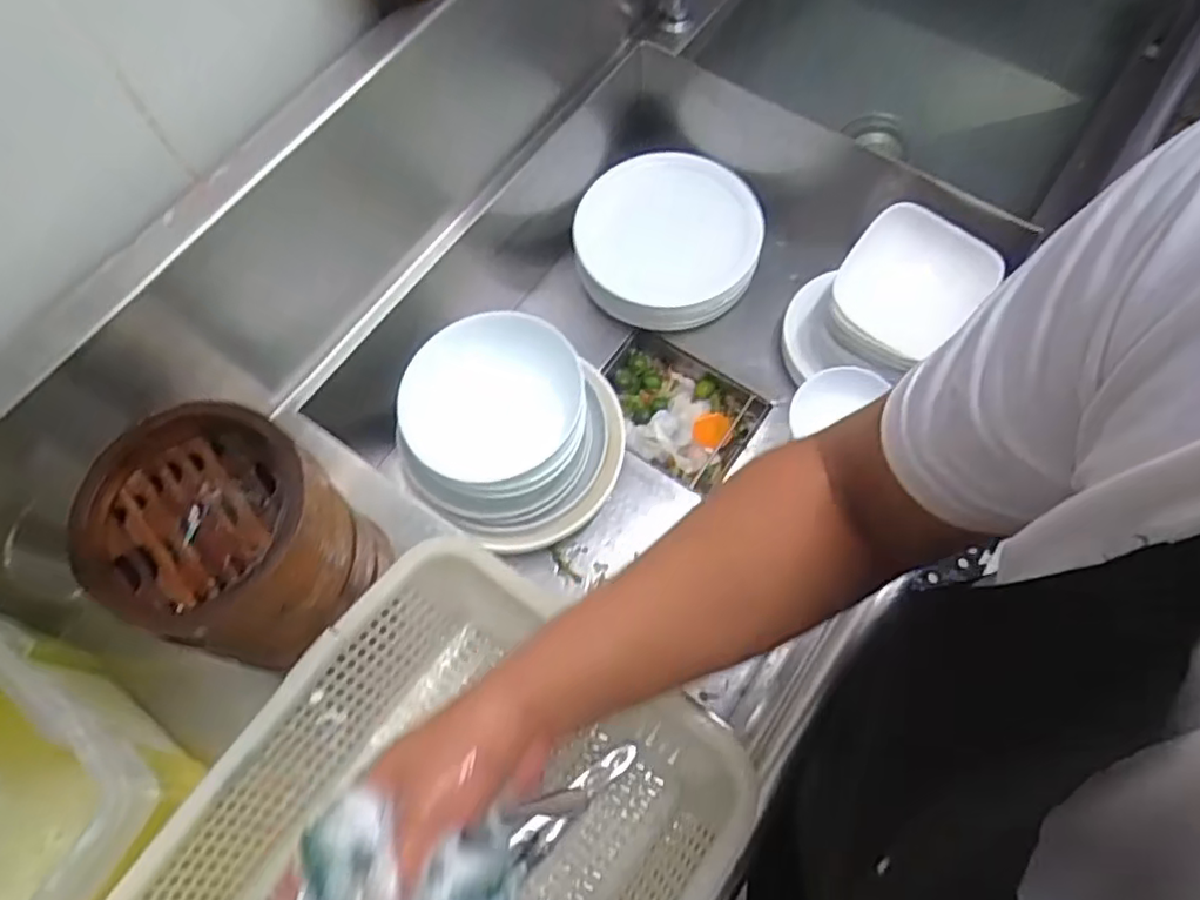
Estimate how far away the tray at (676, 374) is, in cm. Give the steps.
Endpoints: (603, 366), (742, 453)
True span ≈ 21.1 cm
Span in the image = √((742 − 603)² + (453 − 366)²) = 164 px
Focal length ≈ 760 px
Depth = focal length × true span ÷ span in the image = 760 × 21.1 ÷ 164 = 97.8 cm
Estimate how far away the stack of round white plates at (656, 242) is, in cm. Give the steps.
Endpoints: (571, 238), (764, 238)
True span ≈ 24.8 cm
Span in the image = 764 − 571 = 193 px
Depth = focal length × true span ÷ span in the image = 760 × 24.8 ÷ 193 = 97.7 cm
